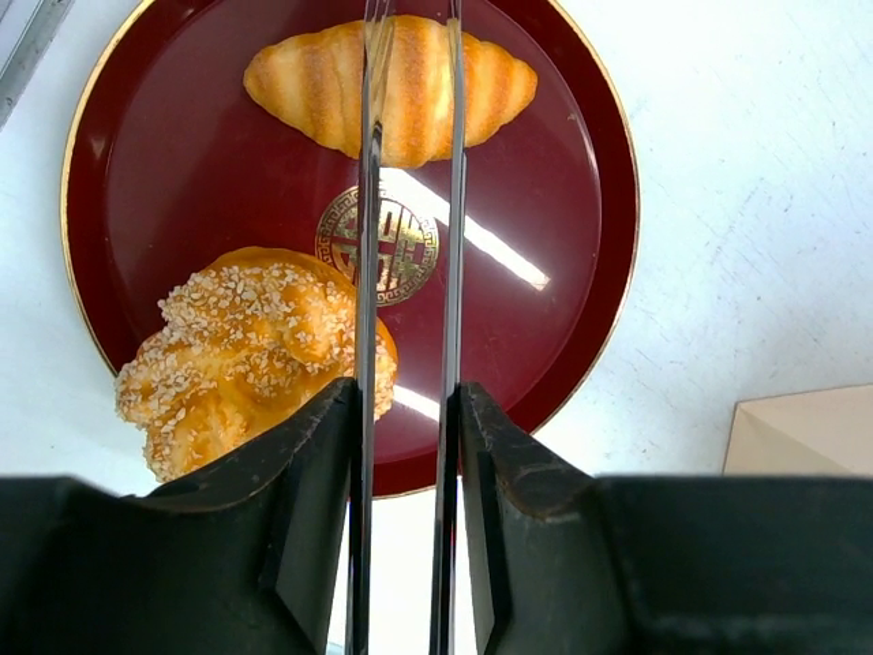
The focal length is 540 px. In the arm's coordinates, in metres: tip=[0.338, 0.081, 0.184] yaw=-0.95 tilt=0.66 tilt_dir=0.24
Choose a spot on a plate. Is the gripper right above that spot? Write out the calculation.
Plate: at (183, 176)
Going straight down, the gripper lands at: (363, 323)
Offset right in the picture ≈ -0.075 m
Offset up in the picture ≈ 0.059 m
Picture right, in the arm's axes = (cos(yaw), sin(yaw)) = (cos(-0.95), sin(-0.95)) = (0.582, -0.813)
Picture up, in the arm's axes = (-sin(yaw), cos(yaw)) = (0.813, 0.582)
Move = offset right * picture right + offset up * picture up = -0.075 * (0.582, -0.813) + 0.059 * (0.813, 0.582) = (0.004, 0.095) m
Goal = tip + move = (0.338, 0.081) + (0.004, 0.095) = (0.342, 0.176) m
Length of the move = sqrt(0.004^2 + 0.095^2) = 0.095 m
Lined up (within 0.02 m)? 0.095 >= 0.02, so no
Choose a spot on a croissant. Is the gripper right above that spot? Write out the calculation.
Croissant: at (304, 78)
Going straight down, the gripper lands at: (363, 323)
Offset right in the picture ≈ -0.016 m
Offset up in the picture ≈ 0.098 m
Picture right, in the arm's axes = (cos(yaw), sin(yaw)) = (cos(-0.95), sin(-0.95)) = (0.582, -0.813)
Picture up, in the arm's axes = (-sin(yaw), cos(yaw)) = (0.813, 0.582)
Move = offset right * picture right + offset up * picture up = -0.016 * (0.582, -0.813) + 0.098 * (0.813, 0.582) = (0.070, 0.070) m
Goal = tip + move = (0.338, 0.081) + (0.070, 0.070) = (0.408, 0.151) m
Length of the move = sqrt(0.070^2 + 0.070^2) = 0.099 m
Lined up (within 0.02 m)? 0.099 >= 0.02, so no
